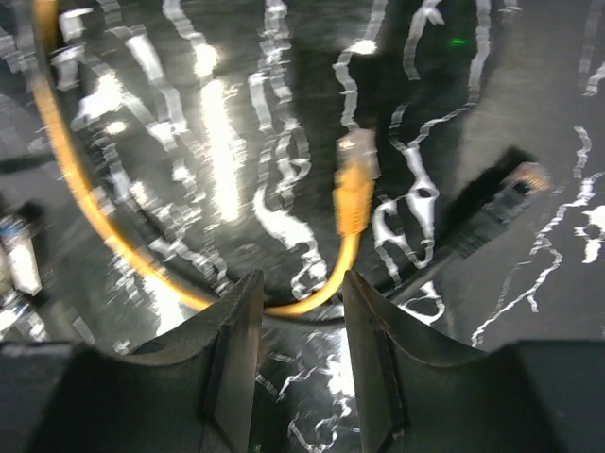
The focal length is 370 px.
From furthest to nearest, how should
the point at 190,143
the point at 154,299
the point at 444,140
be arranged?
the point at 154,299 > the point at 190,143 > the point at 444,140

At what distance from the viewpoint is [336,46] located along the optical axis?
13.1cm

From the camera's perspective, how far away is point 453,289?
174mm

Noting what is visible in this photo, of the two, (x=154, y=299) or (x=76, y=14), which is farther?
(x=154, y=299)

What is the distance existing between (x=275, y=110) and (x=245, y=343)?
0.09m

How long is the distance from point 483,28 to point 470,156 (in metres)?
0.04

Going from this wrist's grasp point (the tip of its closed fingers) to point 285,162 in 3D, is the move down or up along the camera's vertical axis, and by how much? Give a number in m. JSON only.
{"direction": "up", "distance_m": 0.048}

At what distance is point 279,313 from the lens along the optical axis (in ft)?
0.68

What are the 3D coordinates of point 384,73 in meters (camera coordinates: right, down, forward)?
(0.028, -0.057, 0.132)

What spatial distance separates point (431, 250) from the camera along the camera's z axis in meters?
0.17

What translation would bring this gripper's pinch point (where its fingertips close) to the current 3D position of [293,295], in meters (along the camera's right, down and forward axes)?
(-0.005, 0.016, 0.049)

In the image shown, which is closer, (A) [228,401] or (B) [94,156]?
(A) [228,401]

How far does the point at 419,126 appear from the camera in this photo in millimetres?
139

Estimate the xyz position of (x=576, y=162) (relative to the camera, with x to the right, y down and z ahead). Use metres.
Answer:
(0.098, -0.025, 0.133)

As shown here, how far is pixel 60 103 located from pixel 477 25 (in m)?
0.18

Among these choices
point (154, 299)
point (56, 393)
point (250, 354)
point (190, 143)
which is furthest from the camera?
point (154, 299)

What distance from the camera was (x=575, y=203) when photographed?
141 mm

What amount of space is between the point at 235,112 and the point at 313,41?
0.138 ft

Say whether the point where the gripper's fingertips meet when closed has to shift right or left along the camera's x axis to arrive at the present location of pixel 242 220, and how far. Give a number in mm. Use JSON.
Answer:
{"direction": "left", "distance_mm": 29}

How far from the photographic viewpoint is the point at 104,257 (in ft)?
0.70

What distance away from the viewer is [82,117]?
6.66 inches

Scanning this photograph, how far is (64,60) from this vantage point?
0.16 meters

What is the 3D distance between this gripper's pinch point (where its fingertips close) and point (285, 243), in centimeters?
3.6

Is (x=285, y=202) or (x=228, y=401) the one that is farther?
(x=285, y=202)

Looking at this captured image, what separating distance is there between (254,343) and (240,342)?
2.8 cm

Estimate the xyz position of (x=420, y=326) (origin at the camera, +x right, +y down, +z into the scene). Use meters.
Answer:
(0.028, 0.023, 0.089)
